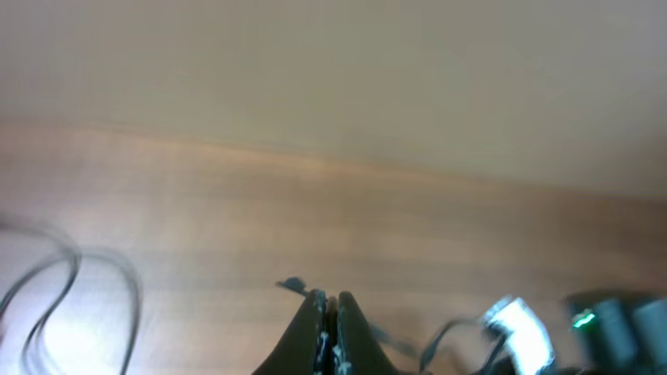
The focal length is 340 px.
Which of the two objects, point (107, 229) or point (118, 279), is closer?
point (118, 279)

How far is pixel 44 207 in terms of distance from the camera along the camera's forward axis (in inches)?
17.63

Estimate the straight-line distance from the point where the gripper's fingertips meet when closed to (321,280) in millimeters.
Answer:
389

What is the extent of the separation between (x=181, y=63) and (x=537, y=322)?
2.072 feet

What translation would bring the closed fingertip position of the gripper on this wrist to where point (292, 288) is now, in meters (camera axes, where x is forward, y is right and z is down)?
(0.363, -0.056, 0.100)

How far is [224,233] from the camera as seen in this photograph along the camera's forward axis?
0.482 m

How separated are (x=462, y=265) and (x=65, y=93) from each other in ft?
2.119

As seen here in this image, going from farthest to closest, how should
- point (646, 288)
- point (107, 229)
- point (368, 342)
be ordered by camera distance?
1. point (646, 288)
2. point (107, 229)
3. point (368, 342)

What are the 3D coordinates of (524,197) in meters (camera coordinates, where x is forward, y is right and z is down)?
(0.660, 0.373, 0.017)

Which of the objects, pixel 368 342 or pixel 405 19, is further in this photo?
pixel 405 19

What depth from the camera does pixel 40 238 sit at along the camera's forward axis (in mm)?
424

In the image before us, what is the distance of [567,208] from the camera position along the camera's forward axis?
2.194 ft

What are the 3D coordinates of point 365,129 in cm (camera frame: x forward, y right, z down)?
(54.7, 5.0, -9.6)

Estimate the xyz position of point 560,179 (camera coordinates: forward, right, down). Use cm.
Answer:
(66.6, 44.8, -1.8)

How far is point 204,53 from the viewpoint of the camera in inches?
17.04

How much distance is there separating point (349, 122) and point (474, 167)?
262 millimetres

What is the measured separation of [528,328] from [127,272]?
48.3 cm

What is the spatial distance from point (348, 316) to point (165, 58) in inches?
18.49

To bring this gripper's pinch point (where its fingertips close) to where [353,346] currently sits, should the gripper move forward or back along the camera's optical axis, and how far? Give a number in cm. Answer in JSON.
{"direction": "back", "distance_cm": 3.2}

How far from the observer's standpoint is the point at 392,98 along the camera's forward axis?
496mm

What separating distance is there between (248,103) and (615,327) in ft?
1.609

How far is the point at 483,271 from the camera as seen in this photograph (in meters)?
0.540

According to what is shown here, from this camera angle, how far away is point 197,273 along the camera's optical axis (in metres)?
0.442

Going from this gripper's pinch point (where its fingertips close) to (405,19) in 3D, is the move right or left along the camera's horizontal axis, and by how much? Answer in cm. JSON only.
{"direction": "right", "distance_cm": 8.6}

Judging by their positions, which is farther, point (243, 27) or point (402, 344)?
point (402, 344)

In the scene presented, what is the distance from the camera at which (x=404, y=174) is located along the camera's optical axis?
0.625 m

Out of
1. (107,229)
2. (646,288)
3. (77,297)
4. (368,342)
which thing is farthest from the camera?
(646,288)
